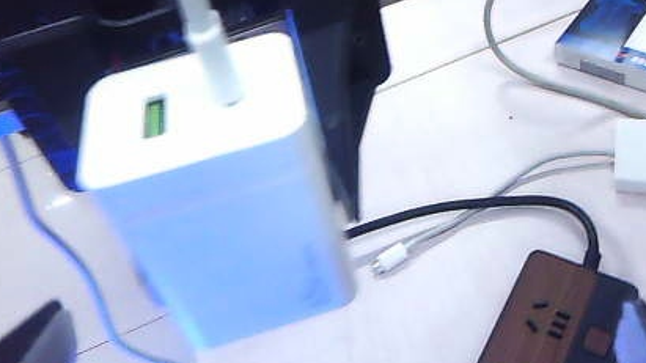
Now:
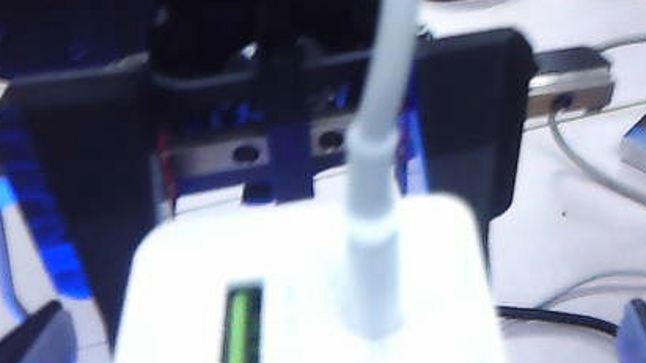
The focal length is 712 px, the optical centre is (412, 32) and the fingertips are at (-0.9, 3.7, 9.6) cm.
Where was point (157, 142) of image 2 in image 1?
[114, 66]
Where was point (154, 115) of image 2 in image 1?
[107, 48]
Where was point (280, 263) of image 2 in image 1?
[174, 84]
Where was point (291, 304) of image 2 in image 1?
[182, 100]
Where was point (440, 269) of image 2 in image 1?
[274, 76]
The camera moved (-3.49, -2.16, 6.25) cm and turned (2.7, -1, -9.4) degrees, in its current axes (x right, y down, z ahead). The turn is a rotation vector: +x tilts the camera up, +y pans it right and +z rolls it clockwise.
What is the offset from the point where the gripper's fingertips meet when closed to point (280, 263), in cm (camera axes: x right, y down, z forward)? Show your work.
Match in image 1: (174, 84)
Lens distortion: small
With the camera's turn undone = (174, 84) rotated by (-2.7, 1, 9.4) degrees = (179, 79)
Parallax in y = 79 - 263 = -184 px
Pixels from centre = 79 - 32 = 47 px
Depth = (focal length · move down - pixels from centre · move ahead) / parallax = (712 · (-2.16) - 47 · 6.25) / (-184) = (-1537.92 - 293.75) / (-184) = -1831.67 / (-184) = 10.0 cm
Right of the camera = (x - centre x) · depth / focal length = (280 - 412) · 10.0 / 712 = -1.9 cm
Down from the camera = (y - centre y) · depth / focal length = (263 - 32) · 10.0 / 712 = 3.2 cm
From the fingertips = (right, down, depth) - fingertips = (-1.9, 3.2, 10.0) - (-0.9, 3.7, 9.6) = (-1.0, -0.5, 0.4) cm
Would closing now pinch that exact spot? maybe
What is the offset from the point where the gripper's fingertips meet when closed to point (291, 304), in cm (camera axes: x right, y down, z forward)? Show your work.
Match in image 1: (182, 100)
Lens distortion: small
With the camera's turn undone = (182, 100) rotated by (-2.7, 1, 9.4) degrees = (184, 96)
Parallax in y = 96 - 304 = -208 px
Pixels from centre = 96 - 32 = 64 px
Depth = (focal length · move down - pixels from centre · move ahead) / parallax = (712 · (-2.16) - 64 · 6.25) / (-208) = (-1537.92 - 400) / (-208) = -1937.92 / (-208) = 9.3 cm
Right of the camera = (x - centre x) · depth / focal length = (291 - 412) · 9.3 / 712 = -1.6 cm
Down from the camera = (y - centre y) · depth / focal length = (304 - 32) · 9.3 / 712 = 3.6 cm
From the fingertips = (right, down, depth) - fingertips = (-1.6, 3.6, 9.3) - (-0.9, 3.7, 9.6) = (-0.7, -0.1, -0.3) cm
Would closing now pinch that exact spot? yes
